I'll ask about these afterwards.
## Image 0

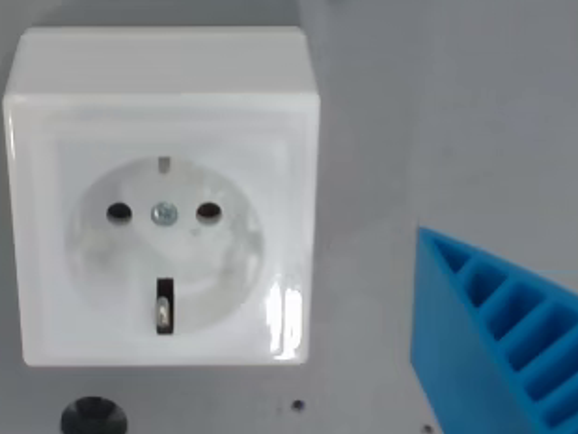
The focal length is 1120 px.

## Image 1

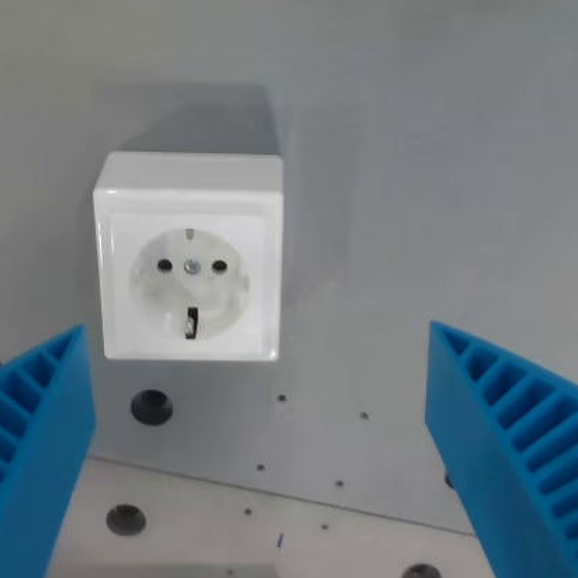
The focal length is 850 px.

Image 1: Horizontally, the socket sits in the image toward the left.
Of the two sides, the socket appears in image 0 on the left.
